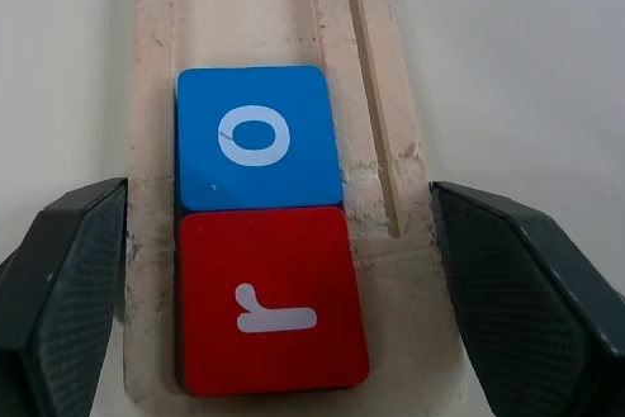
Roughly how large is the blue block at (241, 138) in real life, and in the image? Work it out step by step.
True span ≈ 3.0 cm
Edge pixels: (178, 141), (333, 134)
Span in pixels = √((333 − 178)² + (141 − 134)²) = 155 px
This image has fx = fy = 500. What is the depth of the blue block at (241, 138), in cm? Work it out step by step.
Depth = focal length × true span ÷ span in pixels = 500 × 3.0 ÷ 155 = 9.7 cm
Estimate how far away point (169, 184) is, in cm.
10.0
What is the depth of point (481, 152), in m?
0.116
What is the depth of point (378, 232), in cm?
9.8
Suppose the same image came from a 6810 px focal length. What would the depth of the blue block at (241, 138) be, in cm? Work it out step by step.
Depth = focal length × true span ÷ span in pixels = 6810 × 3.0 ÷ 155 = 131.8 cm
